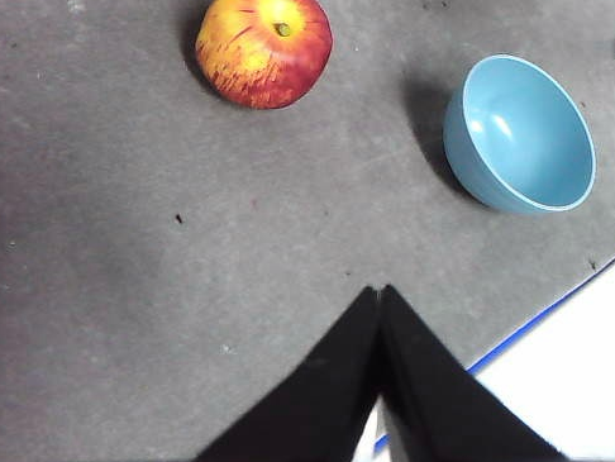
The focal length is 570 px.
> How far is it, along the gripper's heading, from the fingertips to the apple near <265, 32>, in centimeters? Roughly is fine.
Still 21 cm.
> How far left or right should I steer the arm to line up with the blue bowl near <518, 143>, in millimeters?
Roughly 110 mm right for the blue bowl near <518, 143>.
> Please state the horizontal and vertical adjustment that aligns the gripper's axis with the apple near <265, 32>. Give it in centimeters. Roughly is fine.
To center the apple near <265, 32> on the tool axis, the gripper moves 6 cm left and 3 cm up.
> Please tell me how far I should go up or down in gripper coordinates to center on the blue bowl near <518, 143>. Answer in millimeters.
The TCP, moving up or down in the gripper's own frame to center on the blue bowl near <518, 143>, needs to go 77 mm down.
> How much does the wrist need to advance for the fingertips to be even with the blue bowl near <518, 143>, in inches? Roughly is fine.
Something like 13 in.
